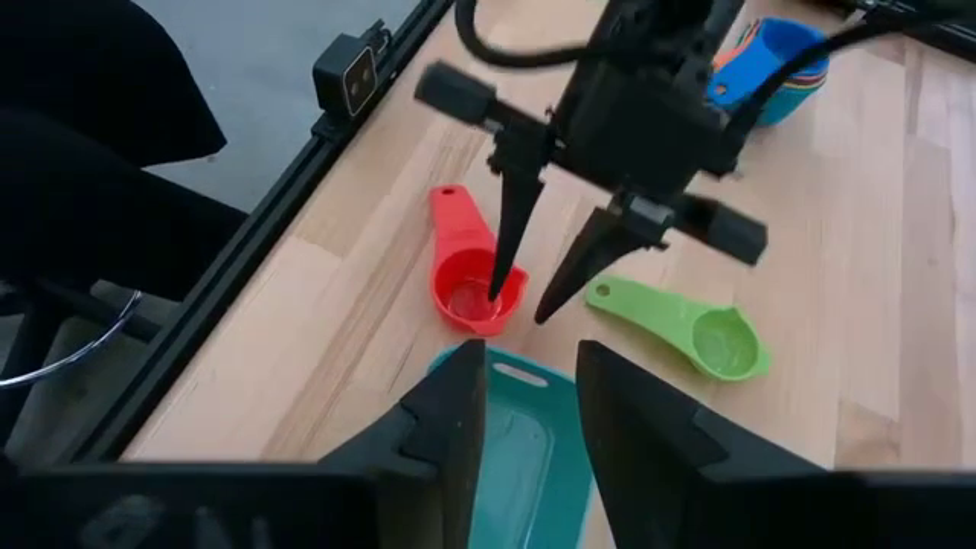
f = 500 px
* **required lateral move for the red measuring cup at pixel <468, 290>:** left
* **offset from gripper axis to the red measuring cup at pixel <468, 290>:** left 2.3 cm and down 8.6 cm
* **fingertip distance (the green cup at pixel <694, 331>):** 29.2 cm
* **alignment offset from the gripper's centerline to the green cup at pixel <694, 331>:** right 14.3 cm and down 11.4 cm
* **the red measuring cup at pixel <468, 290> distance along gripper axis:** 24.1 cm
